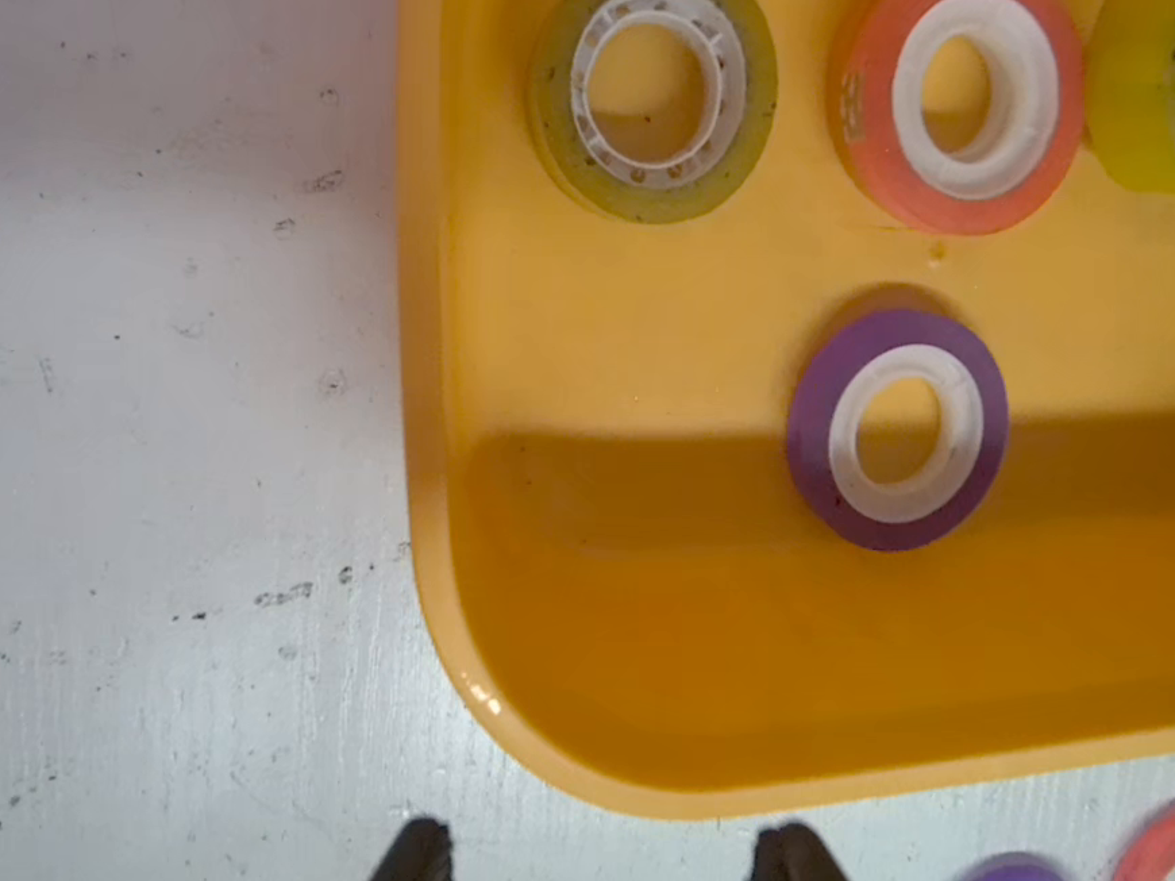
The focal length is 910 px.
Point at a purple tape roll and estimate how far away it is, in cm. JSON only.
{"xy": [906, 345], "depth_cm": 20.8}
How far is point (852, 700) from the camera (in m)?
0.17
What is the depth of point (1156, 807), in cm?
25.8
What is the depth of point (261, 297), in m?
0.18
